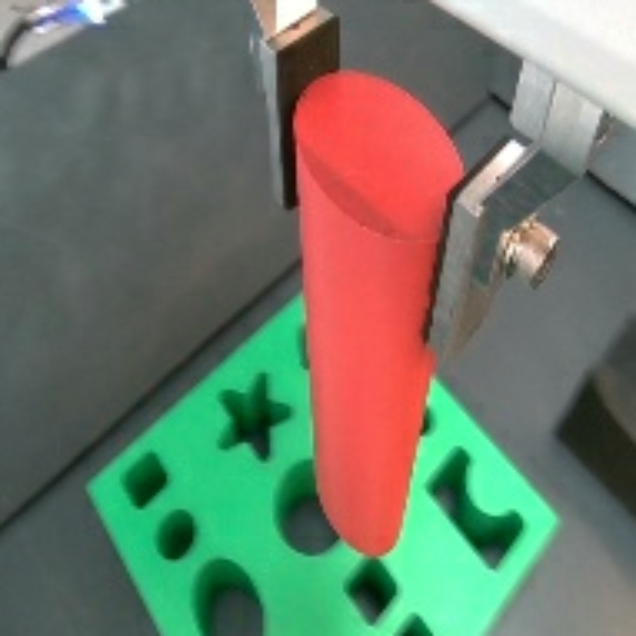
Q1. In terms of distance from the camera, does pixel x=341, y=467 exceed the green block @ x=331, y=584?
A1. no

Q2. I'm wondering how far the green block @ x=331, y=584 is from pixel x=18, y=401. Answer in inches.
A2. 10.1 in

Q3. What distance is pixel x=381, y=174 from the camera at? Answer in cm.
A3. 13.3 cm

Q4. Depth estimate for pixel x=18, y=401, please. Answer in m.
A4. 0.396 m

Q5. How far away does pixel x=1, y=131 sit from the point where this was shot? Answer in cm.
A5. 37.7 cm

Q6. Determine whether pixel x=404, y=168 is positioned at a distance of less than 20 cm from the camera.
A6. yes

